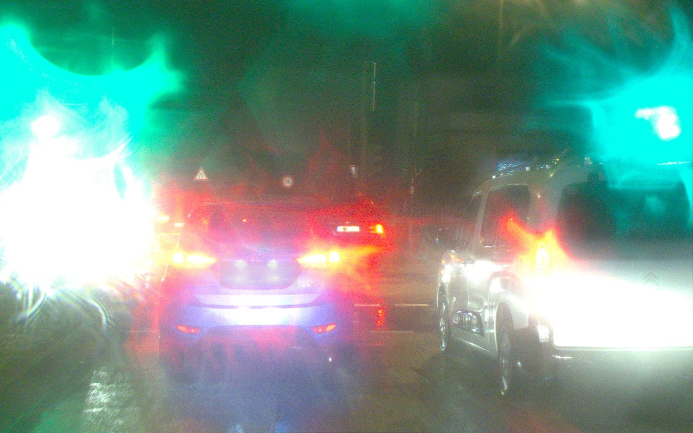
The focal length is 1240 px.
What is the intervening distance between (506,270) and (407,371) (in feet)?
6.83

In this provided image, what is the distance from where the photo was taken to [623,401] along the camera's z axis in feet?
27.0

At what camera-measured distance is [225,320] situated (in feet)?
33.4

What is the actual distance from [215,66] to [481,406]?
157 ft

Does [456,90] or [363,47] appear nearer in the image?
[363,47]

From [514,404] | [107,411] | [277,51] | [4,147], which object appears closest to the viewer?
[514,404]

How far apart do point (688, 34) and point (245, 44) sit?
41.2 m

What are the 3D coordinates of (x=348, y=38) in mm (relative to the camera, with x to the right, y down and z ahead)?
(181, -7992, 57305)

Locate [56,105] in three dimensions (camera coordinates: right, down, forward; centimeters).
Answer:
(-368, -135, 1582)

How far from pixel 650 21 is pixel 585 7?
90cm

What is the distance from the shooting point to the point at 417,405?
986 centimetres

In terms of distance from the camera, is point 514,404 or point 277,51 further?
point 277,51

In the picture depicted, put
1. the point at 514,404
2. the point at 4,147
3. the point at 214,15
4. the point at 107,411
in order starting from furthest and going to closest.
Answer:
the point at 214,15, the point at 4,147, the point at 107,411, the point at 514,404

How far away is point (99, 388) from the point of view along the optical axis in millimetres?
10093

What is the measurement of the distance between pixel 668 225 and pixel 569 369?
46.6 inches

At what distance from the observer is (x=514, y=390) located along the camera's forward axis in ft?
27.1

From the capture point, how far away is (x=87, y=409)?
31.7 feet

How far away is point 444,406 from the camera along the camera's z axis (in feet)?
31.4

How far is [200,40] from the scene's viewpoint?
2291 inches

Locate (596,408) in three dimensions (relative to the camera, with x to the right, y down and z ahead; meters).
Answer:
(1.68, 1.30, 8.26)

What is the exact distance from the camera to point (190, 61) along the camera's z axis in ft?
187

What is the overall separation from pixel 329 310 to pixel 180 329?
1.24 meters

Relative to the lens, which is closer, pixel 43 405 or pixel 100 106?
pixel 43 405
